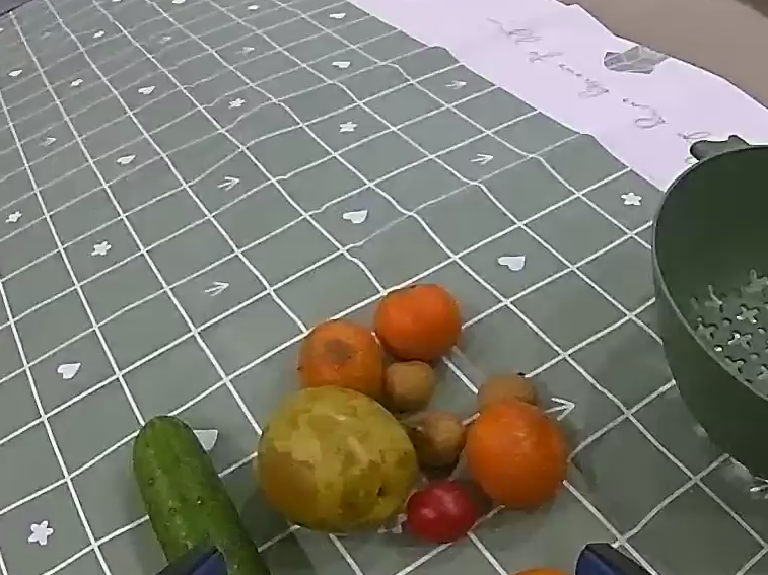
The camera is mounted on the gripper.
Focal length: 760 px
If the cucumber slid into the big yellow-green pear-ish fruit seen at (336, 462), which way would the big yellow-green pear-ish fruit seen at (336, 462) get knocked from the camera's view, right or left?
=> Right
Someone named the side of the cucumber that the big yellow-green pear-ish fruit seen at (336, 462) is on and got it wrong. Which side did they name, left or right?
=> Left
